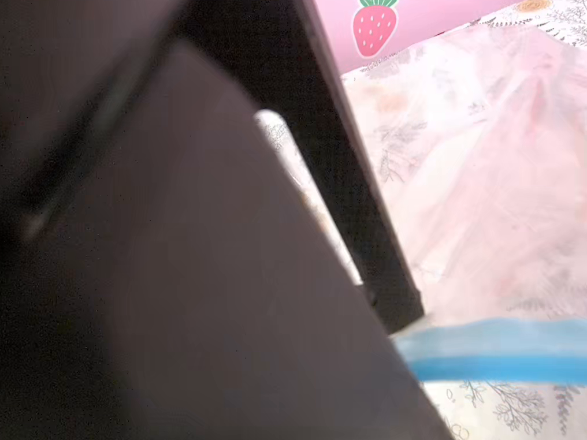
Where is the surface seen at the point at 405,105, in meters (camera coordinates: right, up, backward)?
(0.124, 0.119, -0.427)

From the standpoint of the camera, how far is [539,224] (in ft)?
0.879

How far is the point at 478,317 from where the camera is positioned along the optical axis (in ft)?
0.779

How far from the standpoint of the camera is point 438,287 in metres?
0.261

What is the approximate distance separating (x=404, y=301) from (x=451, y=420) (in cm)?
15.7

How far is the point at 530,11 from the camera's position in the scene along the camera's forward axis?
1.573 ft

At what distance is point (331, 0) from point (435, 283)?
42.1cm

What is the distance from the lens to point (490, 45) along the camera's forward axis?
0.456 metres

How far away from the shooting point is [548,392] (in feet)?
0.649

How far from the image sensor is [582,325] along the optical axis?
0.701ft

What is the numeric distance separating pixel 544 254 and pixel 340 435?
10.45 inches

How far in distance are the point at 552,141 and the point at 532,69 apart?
0.390ft

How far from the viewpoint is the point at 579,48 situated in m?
0.394

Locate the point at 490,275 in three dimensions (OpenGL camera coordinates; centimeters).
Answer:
(13.2, -3.5, -25.4)

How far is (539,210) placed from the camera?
276 millimetres

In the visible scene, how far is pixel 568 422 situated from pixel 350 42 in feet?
1.684

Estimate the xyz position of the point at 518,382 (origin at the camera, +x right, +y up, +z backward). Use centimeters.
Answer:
(12.3, -8.3, -20.5)

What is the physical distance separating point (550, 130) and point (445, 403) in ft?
0.809
